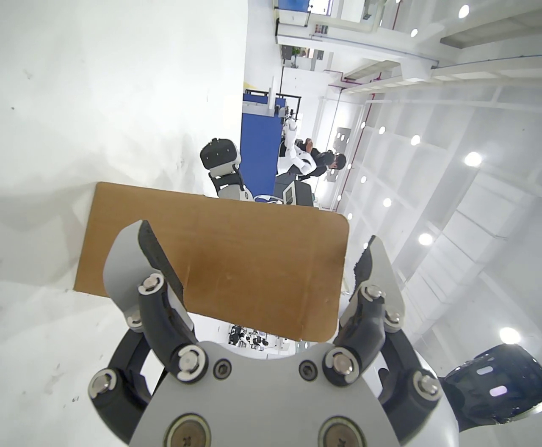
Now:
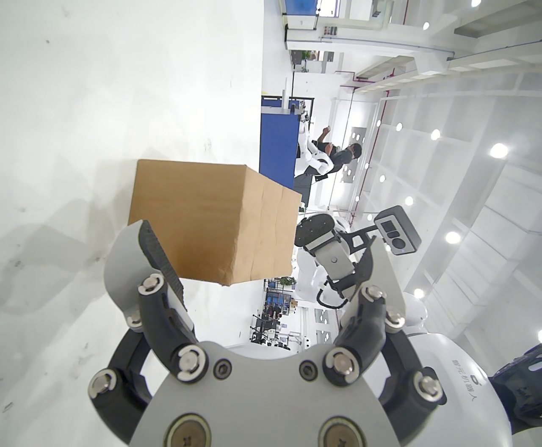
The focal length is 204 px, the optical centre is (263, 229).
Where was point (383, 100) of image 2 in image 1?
[368, 103]
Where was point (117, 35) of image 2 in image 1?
[82, 82]
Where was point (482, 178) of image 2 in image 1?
[456, 185]
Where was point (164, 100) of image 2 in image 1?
[132, 131]
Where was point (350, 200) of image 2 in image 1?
[332, 198]
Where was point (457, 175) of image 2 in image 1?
[433, 181]
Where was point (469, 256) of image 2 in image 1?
[440, 257]
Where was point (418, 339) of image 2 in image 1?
hidden
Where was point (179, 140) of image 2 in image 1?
[148, 164]
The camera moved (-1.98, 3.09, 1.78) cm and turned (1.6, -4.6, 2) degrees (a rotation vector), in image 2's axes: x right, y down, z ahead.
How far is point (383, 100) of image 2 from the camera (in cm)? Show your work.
In image 1: (368, 103)
Lens distortion: small
Without the rotation = (368, 103) rotated by (-1.6, 4.6, -2) degrees = (383, 101)
Shift in y = 101 − 100 = 1 px, too small to triangulate
Depth ≈ 638.4 cm
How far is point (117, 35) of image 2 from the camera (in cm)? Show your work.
In image 1: (82, 82)
Lens distortion: too large to triangulate
Depth ≈ 11.0 cm
